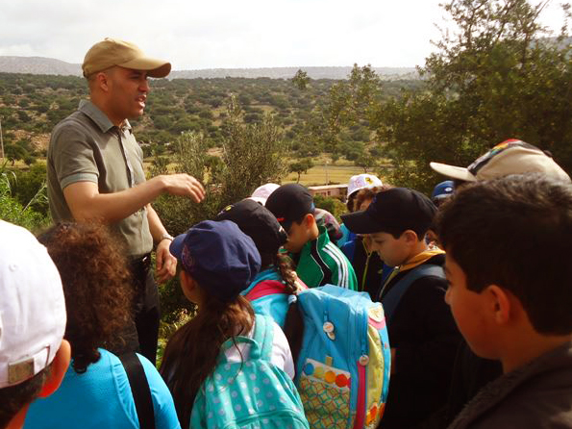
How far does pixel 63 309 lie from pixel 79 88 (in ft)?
271

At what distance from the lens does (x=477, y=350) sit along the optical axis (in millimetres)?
1380

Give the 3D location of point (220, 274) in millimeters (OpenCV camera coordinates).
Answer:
(-234, 215, 1922)

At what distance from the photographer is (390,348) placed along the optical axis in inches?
97.1

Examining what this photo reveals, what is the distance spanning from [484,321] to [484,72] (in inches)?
425

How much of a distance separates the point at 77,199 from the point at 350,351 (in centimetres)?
143

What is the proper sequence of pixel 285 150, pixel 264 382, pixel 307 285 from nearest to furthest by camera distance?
pixel 264 382
pixel 307 285
pixel 285 150

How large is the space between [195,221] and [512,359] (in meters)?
21.1

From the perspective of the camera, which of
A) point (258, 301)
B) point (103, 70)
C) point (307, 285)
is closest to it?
point (258, 301)

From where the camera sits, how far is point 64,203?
271 centimetres

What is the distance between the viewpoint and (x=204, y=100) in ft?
248

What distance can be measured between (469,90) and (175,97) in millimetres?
70834

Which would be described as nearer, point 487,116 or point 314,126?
point 487,116

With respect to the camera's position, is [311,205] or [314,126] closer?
[311,205]

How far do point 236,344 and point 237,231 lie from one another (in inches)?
17.0

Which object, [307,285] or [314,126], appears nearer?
[307,285]

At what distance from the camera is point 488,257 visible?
1.27 m

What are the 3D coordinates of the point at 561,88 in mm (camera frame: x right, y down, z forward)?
(5058, -2299, 9932)

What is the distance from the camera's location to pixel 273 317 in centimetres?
231

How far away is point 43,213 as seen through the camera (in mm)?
21487

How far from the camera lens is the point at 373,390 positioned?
2.25m

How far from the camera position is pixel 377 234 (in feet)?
9.07

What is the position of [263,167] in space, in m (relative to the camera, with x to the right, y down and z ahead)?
(-0.97, -2.03, 23.49)
